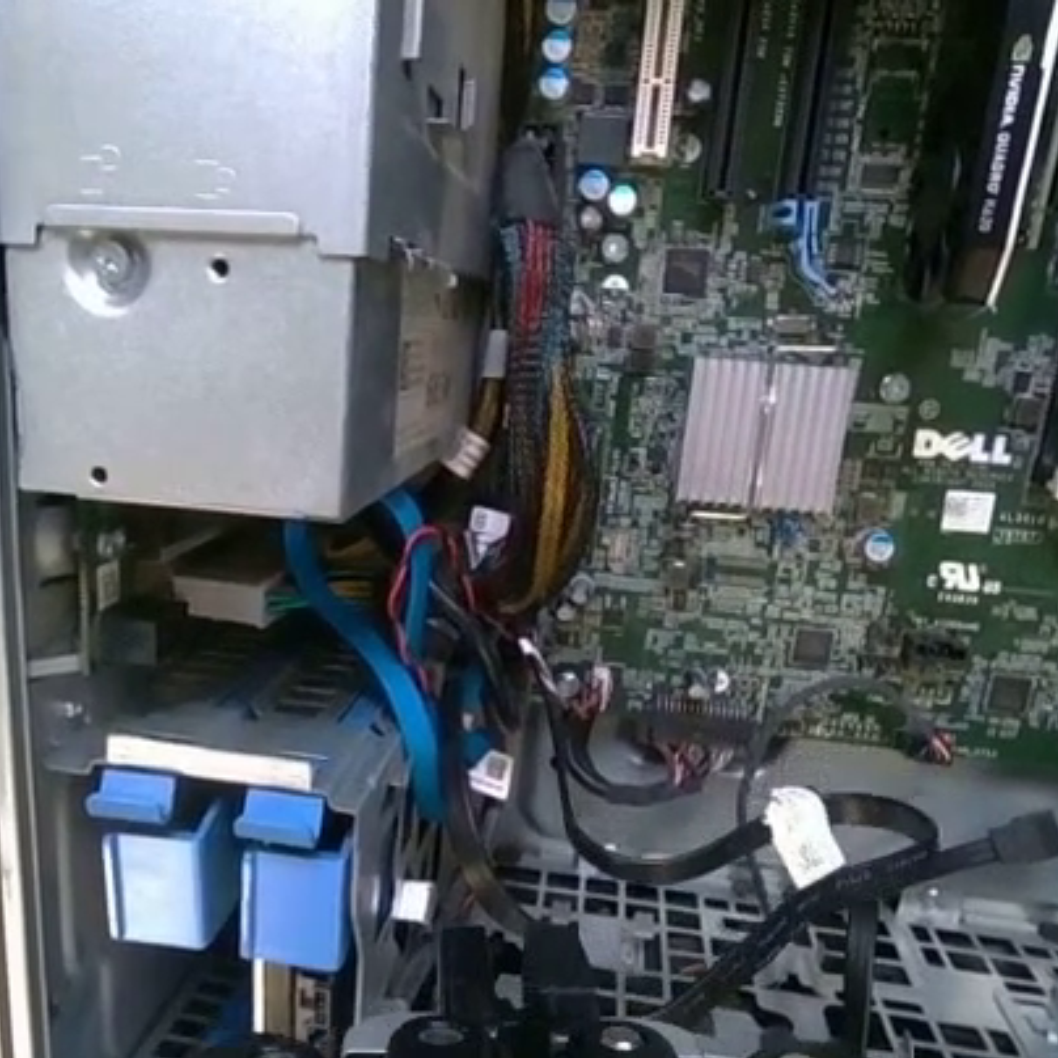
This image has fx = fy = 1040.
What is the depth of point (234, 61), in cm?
16.0
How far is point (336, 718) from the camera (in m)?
0.234
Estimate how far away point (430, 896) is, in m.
0.271
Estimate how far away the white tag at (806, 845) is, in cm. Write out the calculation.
Actual size ≈ 2.1 cm
Edges: (783, 788), (820, 878)
Size in pixels = sqrt((820 - 783)^2 + (878 - 788)^2) = 97 px
Distance = focal length * actual size / size in pixels = 1040 * 2.1 / 97 = 22.5 cm
